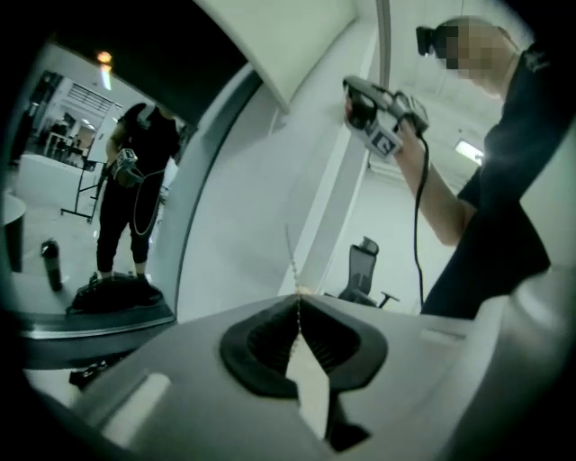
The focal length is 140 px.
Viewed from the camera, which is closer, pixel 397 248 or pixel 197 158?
pixel 197 158

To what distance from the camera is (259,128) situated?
0.296 meters

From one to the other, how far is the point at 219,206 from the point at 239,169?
104 millimetres

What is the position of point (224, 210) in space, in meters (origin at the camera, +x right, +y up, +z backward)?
(-0.161, 0.044, -0.301)

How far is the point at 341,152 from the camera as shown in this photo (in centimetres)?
27.8

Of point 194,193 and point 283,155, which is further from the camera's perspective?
point 194,193

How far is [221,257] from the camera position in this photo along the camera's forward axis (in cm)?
28.9

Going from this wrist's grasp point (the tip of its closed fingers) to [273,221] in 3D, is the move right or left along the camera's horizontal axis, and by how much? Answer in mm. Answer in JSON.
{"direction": "left", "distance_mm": 44}

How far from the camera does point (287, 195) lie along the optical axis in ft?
0.802

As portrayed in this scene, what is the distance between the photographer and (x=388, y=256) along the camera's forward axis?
77.30 inches

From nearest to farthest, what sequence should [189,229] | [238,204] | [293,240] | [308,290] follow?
1. [293,240]
2. [238,204]
3. [189,229]
4. [308,290]

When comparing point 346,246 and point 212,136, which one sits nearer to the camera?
point 212,136

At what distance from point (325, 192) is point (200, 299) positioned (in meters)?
0.422

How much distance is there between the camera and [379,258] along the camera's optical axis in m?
2.010

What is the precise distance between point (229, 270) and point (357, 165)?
44.26 inches

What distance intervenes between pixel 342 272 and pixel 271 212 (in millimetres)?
2273

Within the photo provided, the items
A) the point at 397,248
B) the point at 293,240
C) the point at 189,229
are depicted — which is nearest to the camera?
the point at 293,240

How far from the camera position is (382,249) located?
2.008m

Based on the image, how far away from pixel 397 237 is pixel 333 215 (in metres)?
1.767

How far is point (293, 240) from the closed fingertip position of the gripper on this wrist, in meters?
0.126

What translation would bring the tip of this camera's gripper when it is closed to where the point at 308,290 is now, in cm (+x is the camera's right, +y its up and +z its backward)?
(11.0, -40.5, -83.9)

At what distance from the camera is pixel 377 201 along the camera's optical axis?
2136 millimetres

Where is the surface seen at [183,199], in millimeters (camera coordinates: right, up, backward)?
(-382, 103, -394)

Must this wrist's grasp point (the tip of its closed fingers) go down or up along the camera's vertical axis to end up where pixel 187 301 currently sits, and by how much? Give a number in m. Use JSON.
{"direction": "down", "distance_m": 0.174}

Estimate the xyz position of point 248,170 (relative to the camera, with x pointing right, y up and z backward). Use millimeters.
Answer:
(-99, 133, -288)

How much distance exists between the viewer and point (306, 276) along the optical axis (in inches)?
39.54

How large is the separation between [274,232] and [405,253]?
8.375ft
